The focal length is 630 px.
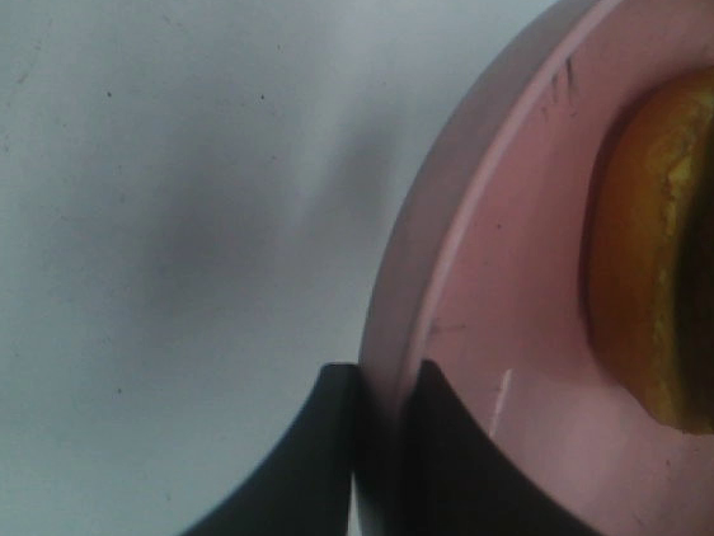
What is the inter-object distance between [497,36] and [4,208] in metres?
0.232

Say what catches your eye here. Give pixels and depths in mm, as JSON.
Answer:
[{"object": "pink plate", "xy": [478, 281], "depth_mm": 144}, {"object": "burger", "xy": [681, 254], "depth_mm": 144}]

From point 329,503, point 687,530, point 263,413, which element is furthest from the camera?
point 263,413

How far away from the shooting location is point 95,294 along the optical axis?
8.70 inches

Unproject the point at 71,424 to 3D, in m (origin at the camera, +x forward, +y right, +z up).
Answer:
(0.219, -0.095, -0.052)

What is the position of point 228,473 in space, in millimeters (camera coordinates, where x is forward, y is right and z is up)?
(248, -49, -78)

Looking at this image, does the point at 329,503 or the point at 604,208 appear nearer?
the point at 329,503

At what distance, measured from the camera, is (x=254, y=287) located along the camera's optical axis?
0.250 meters

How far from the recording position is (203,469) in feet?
0.797

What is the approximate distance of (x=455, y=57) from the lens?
0.980ft

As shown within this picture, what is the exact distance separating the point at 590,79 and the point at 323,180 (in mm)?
136

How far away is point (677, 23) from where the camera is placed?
150mm

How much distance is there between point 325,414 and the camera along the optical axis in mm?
95

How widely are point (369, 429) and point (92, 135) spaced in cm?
16.2

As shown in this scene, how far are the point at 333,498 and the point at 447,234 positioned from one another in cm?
4.2

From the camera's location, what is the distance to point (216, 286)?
0.795ft

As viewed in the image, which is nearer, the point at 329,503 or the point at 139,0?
the point at 329,503

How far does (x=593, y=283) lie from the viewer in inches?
6.38
